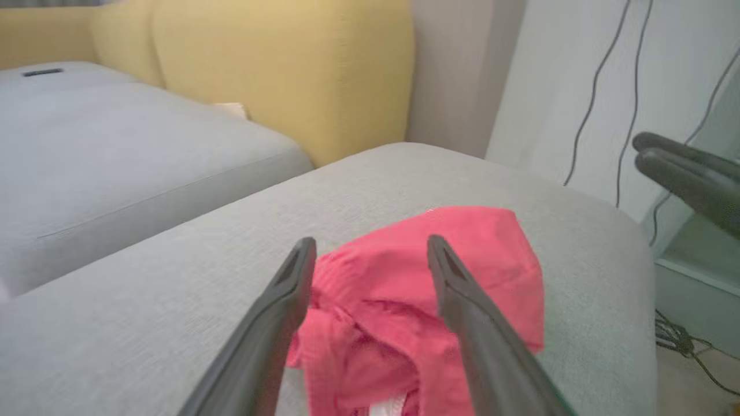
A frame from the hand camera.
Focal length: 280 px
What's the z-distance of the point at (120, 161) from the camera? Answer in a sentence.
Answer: In camera coordinates, the point at (120, 161) has a depth of 53.3 cm.
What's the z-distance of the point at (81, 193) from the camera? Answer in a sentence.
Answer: In camera coordinates, the point at (81, 193) has a depth of 44.7 cm.
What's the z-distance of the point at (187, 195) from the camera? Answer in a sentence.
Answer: In camera coordinates, the point at (187, 195) has a depth of 51.1 cm.
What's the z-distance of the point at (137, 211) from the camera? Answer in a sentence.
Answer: In camera coordinates, the point at (137, 211) has a depth of 45.8 cm.
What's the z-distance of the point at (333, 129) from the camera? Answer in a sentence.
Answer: In camera coordinates, the point at (333, 129) has a depth of 69.0 cm.
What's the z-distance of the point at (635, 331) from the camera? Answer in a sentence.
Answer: In camera coordinates, the point at (635, 331) has a depth of 26.7 cm.
